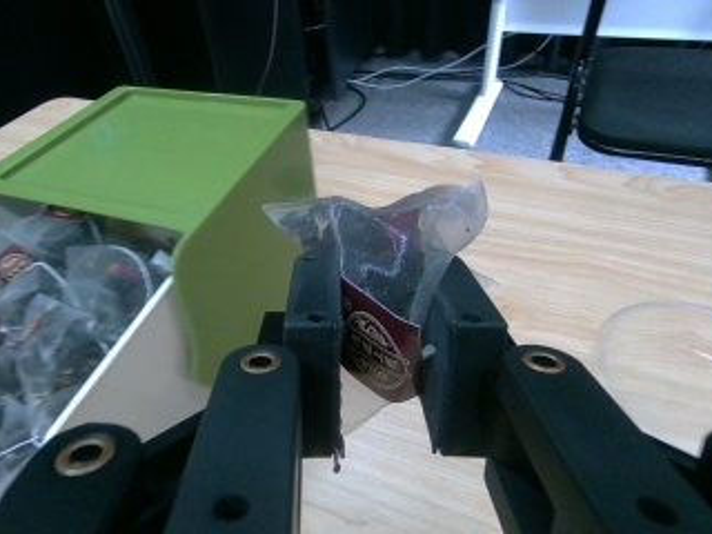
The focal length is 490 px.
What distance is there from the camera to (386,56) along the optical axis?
2.176 metres

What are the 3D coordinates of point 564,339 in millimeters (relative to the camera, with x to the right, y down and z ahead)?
(126, 44, 301)

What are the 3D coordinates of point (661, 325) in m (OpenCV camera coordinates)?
(0.186, 0.036, 0.305)

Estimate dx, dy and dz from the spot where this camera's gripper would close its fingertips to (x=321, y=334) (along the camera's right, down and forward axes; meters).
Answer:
(-0.007, 0.004, -0.039)

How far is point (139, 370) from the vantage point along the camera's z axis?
181 mm

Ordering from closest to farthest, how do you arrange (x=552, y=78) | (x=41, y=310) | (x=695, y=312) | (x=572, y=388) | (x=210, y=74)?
1. (x=572, y=388)
2. (x=41, y=310)
3. (x=695, y=312)
4. (x=210, y=74)
5. (x=552, y=78)

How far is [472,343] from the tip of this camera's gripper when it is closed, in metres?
0.040

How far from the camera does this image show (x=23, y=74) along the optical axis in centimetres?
114.9

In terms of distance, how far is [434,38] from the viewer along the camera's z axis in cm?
205.3

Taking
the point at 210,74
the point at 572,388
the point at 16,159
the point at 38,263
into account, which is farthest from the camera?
the point at 210,74

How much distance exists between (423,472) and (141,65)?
151.2 cm

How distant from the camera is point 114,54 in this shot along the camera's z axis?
1.357m

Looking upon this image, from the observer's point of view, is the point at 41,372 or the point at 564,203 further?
the point at 564,203

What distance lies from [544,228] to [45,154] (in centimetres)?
33.7

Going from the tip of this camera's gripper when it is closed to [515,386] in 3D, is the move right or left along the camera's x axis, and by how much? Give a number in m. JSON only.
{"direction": "right", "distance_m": 0.020}

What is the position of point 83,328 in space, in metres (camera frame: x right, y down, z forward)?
(-0.107, 0.024, 0.182)

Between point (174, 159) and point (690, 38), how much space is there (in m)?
1.758

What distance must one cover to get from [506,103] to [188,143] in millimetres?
1716

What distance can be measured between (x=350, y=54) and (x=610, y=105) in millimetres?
1210

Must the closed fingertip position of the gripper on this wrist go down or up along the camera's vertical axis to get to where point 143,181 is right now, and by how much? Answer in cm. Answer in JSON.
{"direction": "up", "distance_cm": 4.8}

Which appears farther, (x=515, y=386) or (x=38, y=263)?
(x=38, y=263)

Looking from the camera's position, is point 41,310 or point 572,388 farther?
point 41,310

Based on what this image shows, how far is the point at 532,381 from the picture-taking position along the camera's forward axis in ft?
0.220

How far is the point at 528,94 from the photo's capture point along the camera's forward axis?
180.7 centimetres

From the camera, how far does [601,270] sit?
341 mm

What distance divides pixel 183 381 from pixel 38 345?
6.0 cm

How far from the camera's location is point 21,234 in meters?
0.218
